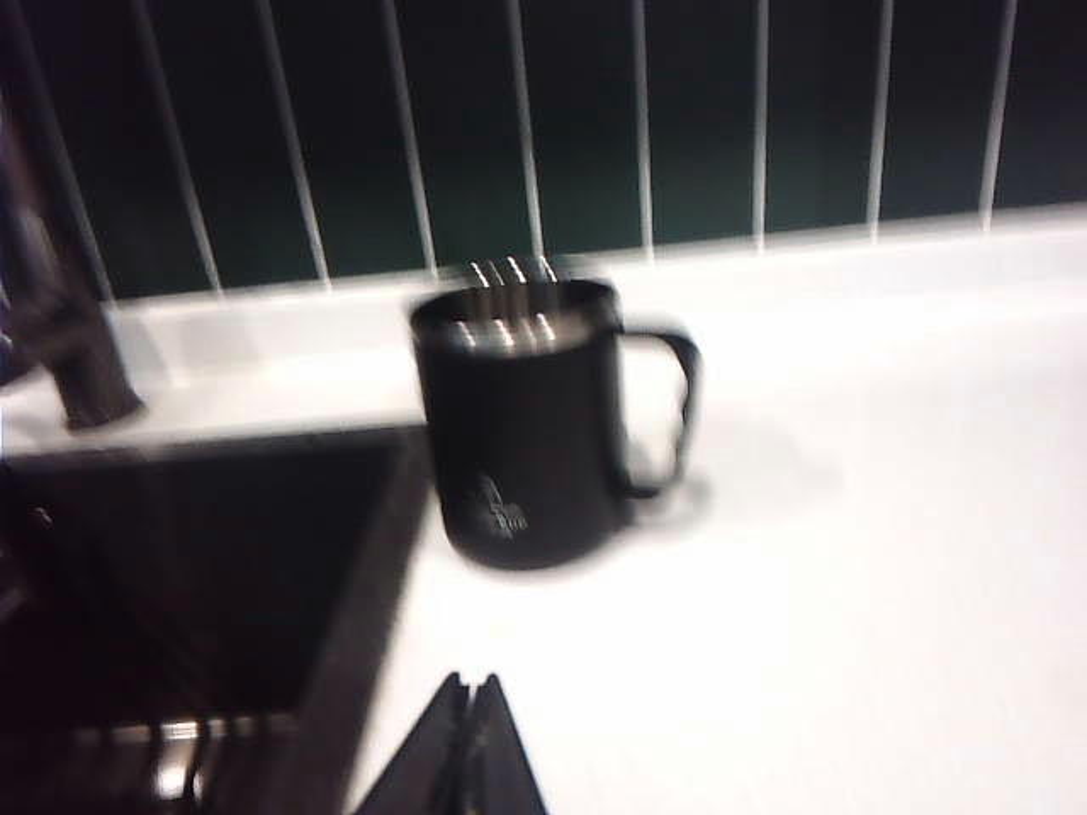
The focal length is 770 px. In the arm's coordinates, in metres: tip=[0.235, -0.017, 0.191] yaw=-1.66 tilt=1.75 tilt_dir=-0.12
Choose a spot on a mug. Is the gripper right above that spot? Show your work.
Mug: pixel (518, 355)
Where the gripper would land: below the image
Offset right in the image ~ -0.007 m
Offset up in the image ~ 0.183 m
Image right, in the arm's axes = (cos(yaw), sin(yaw)) = (cos(-1.66), sin(-1.66)) = (-0.089, -0.996)
Image up, in the arm's axes = (-sin(yaw), cos(yaw)) = (0.996, -0.089)
Move = offset right * image right + offset up * image up = -0.007 * (-0.089, -0.996) + 0.183 * (0.996, -0.089) = (0.183, -0.009) m
New position = tip + move = (0.235, -0.017) + (0.183, -0.009) = (0.418, -0.026) m
Length of the move = sqrt(0.183**2 + (-0.009)**2) = 0.183 m
Lined up (within 0.02 m)? 0.183 >= 0.02, so no
